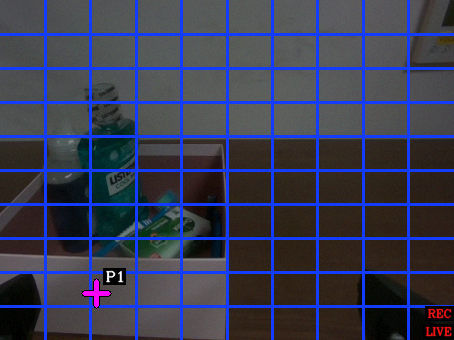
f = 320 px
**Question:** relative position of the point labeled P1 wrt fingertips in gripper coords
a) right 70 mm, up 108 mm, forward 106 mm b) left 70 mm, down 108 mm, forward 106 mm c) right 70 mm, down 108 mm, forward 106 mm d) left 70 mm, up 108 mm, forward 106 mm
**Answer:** b) left 70 mm, down 108 mm, forward 106 mm

